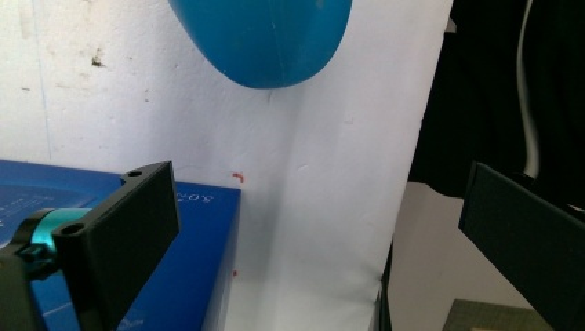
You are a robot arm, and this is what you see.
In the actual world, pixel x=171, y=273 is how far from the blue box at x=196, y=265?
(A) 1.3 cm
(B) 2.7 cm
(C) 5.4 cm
(A) 1.3 cm
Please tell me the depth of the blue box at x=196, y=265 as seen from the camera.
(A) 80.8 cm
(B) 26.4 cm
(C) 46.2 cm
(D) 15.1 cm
(D) 15.1 cm
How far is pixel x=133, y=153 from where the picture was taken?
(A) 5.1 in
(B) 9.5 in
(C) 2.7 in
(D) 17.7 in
(B) 9.5 in
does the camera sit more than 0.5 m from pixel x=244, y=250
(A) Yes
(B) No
(B) No
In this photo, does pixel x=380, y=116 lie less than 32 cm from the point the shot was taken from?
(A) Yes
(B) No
(A) Yes
